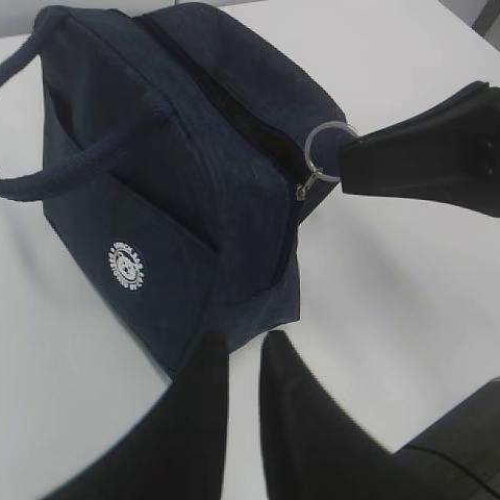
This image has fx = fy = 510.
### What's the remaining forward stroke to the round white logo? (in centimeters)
21.2cm in the pointing direction.

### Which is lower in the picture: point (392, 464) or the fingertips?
In the picture, point (392, 464) appears lower than the fingertips.

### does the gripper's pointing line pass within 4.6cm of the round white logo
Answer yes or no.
No

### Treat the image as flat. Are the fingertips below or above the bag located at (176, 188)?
The fingertips appear below the bag located at (176, 188) in the image.

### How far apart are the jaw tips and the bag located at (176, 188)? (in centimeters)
Distance is 17.6cm.

